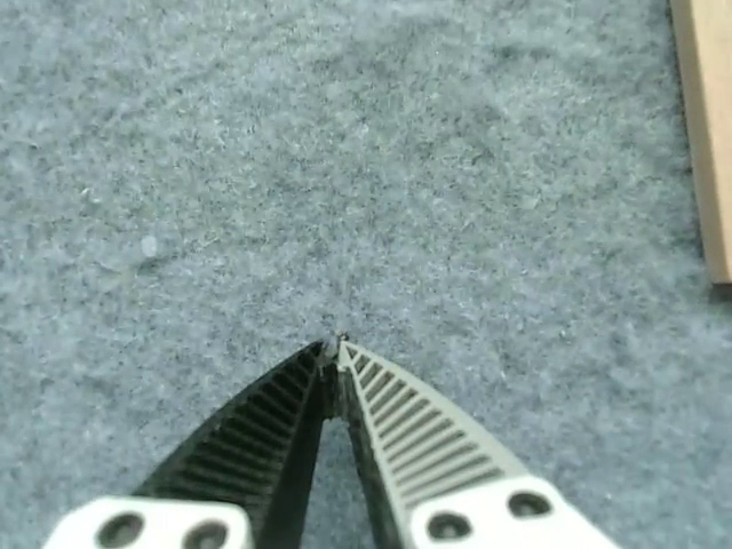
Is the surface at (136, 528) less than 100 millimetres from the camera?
yes
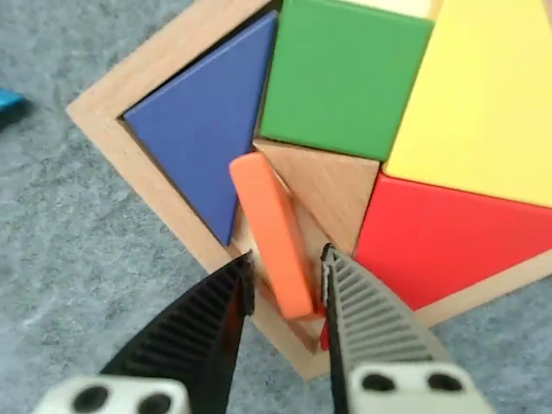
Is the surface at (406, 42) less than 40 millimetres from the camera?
no
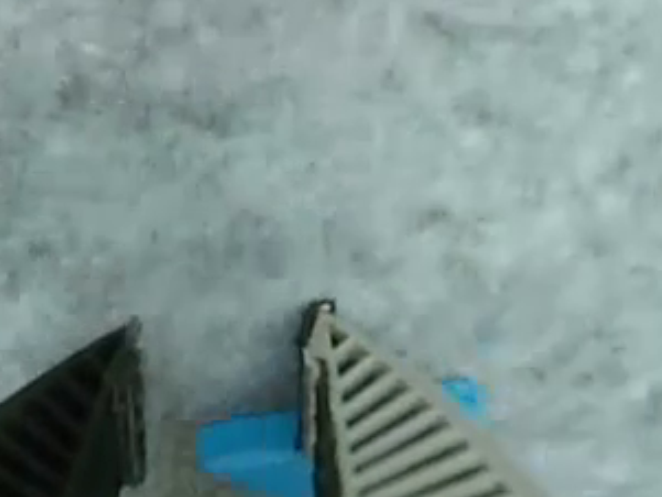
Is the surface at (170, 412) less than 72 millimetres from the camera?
no
